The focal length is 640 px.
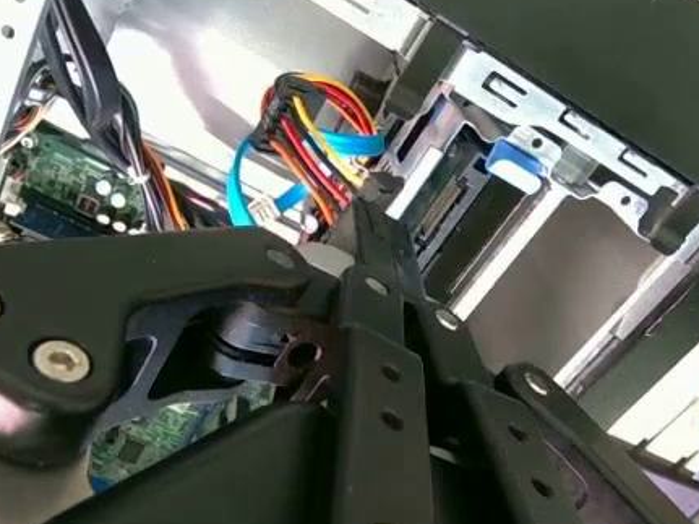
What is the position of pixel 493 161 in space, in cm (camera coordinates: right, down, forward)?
(4.2, -2.9, 19.0)

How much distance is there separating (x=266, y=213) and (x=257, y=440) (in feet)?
0.785

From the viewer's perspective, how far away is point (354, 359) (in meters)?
0.091

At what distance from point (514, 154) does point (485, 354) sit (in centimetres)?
14.7

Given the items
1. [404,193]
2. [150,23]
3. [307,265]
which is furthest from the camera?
[150,23]

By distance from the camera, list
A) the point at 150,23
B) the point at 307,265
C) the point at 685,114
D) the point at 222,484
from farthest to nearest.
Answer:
the point at 150,23 > the point at 685,114 > the point at 307,265 > the point at 222,484

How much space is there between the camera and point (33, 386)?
64 mm

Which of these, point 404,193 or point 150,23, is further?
point 150,23

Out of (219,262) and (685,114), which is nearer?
(219,262)

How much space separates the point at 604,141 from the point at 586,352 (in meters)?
0.074

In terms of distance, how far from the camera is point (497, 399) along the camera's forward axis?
0.101m

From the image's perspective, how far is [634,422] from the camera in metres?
0.461

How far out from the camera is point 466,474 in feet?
0.301

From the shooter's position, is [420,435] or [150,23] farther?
[150,23]

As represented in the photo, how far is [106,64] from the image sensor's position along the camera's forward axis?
8.29 inches

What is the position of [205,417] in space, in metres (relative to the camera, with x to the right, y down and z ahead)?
(-0.093, 0.100, 0.405)

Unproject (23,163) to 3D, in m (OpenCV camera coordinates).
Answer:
(-0.169, -0.051, 0.326)

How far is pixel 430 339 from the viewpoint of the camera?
0.394ft

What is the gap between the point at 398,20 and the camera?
16.3 centimetres

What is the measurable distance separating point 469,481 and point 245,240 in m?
0.054

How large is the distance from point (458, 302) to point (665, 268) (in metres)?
0.065

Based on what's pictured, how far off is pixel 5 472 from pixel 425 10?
0.142 m

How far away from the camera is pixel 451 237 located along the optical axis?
21.2cm
